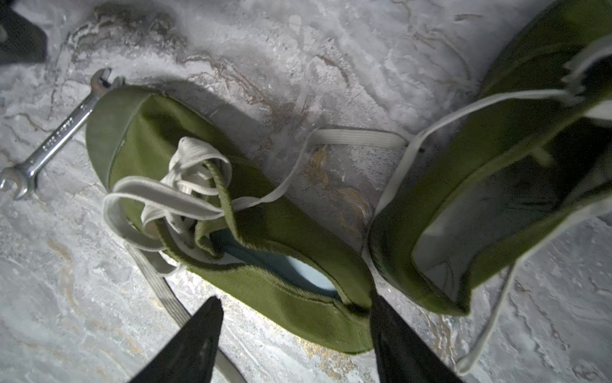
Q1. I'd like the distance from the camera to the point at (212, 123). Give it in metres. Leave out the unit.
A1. 0.190

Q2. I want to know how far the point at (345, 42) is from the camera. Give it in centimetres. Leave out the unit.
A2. 19.1

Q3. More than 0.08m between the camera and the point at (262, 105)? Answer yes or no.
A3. yes

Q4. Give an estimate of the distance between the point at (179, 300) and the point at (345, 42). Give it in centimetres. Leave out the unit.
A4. 26.6

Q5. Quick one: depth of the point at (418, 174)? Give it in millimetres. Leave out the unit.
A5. 191

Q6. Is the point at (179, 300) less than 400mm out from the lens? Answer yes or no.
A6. yes

